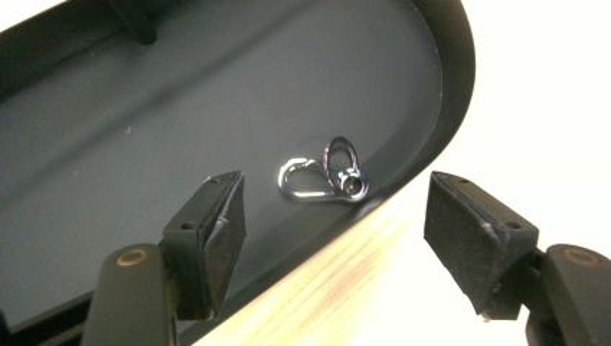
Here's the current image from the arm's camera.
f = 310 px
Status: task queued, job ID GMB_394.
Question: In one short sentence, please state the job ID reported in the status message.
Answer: The reported job ID is GMB_394.

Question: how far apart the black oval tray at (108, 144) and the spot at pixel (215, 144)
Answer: 0.054 metres

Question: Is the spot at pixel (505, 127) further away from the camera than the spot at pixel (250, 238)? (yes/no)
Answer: Yes

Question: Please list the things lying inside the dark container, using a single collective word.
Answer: Hardware

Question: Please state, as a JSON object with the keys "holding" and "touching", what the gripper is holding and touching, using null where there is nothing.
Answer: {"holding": null, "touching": null}

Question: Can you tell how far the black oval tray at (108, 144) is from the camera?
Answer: 0.162 metres

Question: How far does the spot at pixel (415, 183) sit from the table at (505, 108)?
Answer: 0.079 metres

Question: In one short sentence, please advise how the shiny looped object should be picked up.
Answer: Grip it gently by its outer loop and lift it straight up, clear of the rim.

